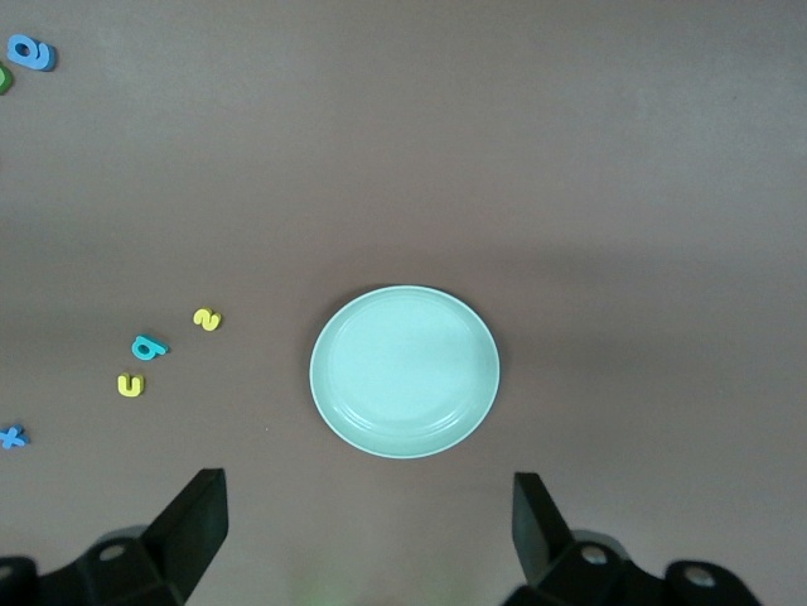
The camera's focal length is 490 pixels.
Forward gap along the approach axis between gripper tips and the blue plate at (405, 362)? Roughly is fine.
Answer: 0.36 m
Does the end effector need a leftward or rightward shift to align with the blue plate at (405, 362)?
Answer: right
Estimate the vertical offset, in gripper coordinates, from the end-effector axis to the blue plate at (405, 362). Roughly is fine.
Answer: down 0.04 m
